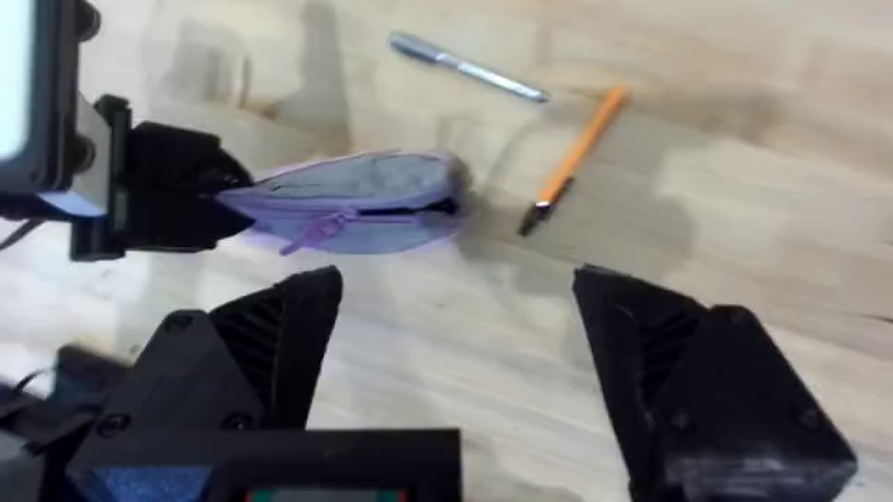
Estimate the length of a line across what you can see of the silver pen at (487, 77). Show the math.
Real size ≈ 13.8 cm
Edge pixels: (391, 37), (543, 101)
Apparent size = √((543 - 391)² + (101 - 37)²) = 165 px
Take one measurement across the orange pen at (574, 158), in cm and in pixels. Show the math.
Real size ≈ 14.5 cm
Edge pixels: (524, 235), (623, 86)
Apparent size = √((623 - 524)² + (235 - 86)²) = 179 px
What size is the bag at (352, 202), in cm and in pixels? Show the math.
Real size ≈ 18.1 cm
Edge pixels: (226, 205), (462, 201)
Apparent size = √((462 - 226)² + (205 - 201)²) = 236 px
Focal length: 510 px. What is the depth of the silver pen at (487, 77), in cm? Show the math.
Depth = focal length · real size / apparent size = 510 · 13.8 / 165 = 42.7 cm
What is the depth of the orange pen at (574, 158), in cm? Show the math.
Depth = focal length · real size / apparent size = 510 · 14.5 / 179 = 41.3 cm
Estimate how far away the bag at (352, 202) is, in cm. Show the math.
Depth = focal length · real size / apparent size = 510 · 18.1 / 236 = 39.1 cm
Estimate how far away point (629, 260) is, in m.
0.443
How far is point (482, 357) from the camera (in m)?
0.482
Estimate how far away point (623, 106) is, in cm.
41.7
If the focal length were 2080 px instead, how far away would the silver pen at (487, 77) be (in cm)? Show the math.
Depth = focal length · real size / apparent size = 2080 · 13.8 / 165 = 174.0 cm
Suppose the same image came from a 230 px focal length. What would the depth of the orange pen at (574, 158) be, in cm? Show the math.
Depth = focal length · real size / apparent size = 230 · 14.5 / 179 = 18.6 cm
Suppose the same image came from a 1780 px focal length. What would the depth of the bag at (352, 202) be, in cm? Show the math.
Depth = focal length · real size / apparent size = 1780 · 18.1 / 236 = 136.5 cm
